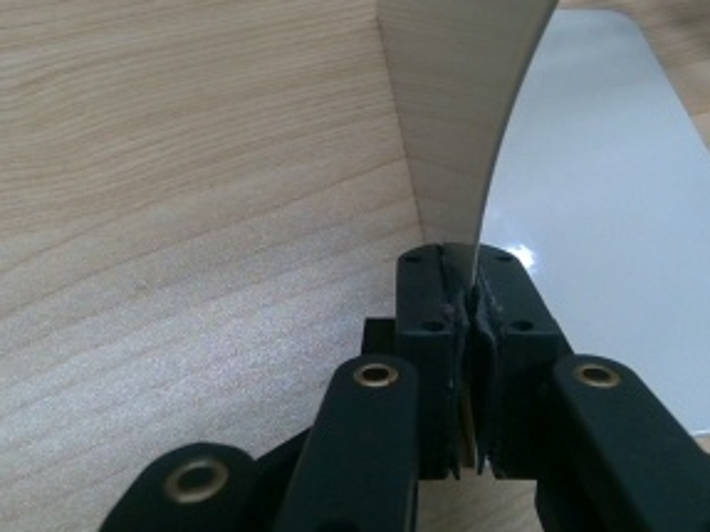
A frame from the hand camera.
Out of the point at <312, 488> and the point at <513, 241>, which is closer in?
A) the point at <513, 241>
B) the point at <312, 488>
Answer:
B) the point at <312, 488>
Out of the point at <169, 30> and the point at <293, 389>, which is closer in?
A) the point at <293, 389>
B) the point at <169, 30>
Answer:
A) the point at <293, 389>
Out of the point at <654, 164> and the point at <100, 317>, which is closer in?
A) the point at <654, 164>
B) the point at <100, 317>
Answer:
B) the point at <100, 317>
